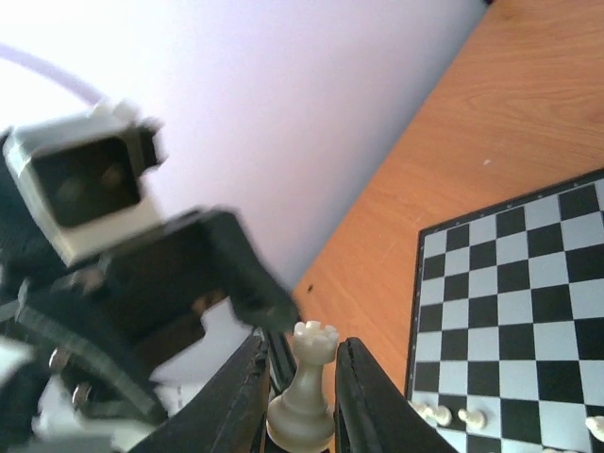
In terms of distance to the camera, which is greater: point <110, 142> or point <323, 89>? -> Point <323, 89>.
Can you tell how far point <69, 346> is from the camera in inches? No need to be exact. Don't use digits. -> Five inches.
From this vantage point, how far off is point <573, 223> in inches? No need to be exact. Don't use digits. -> Thirteen inches.
